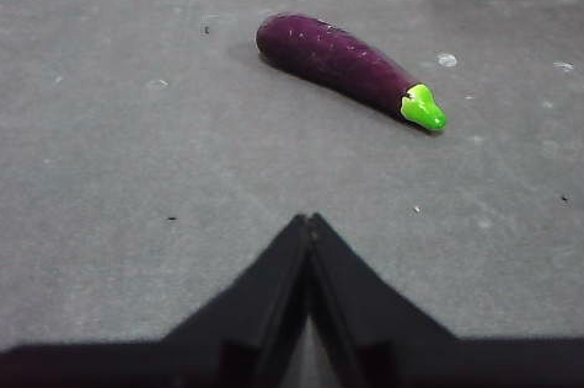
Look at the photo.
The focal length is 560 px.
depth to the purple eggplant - 16 in.
